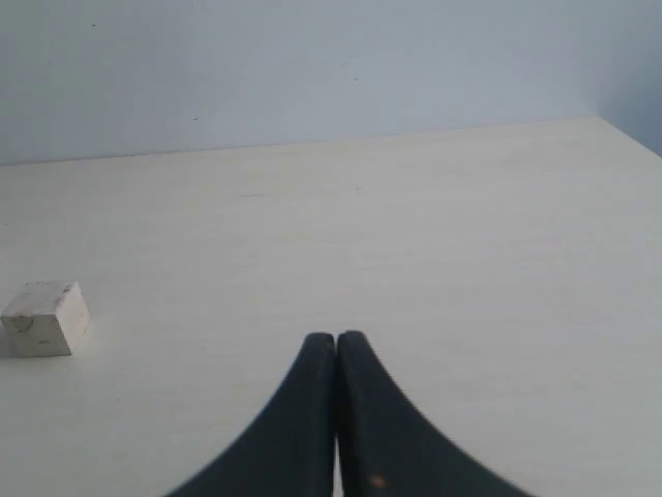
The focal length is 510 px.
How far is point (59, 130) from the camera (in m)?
0.655
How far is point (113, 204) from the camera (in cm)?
56.4
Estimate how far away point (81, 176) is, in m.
0.626
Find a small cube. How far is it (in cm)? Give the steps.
Pixel: (44, 318)
Endpoints: (43, 281), (46, 356)
Size in the image = sqrt((46 - 43)**2 + (356 - 281)**2) = 75 px
True size ~ 5.6 cm
Distance = focal length * true size / size in the image = 510 * 5.6 / 75 = 38.1 cm
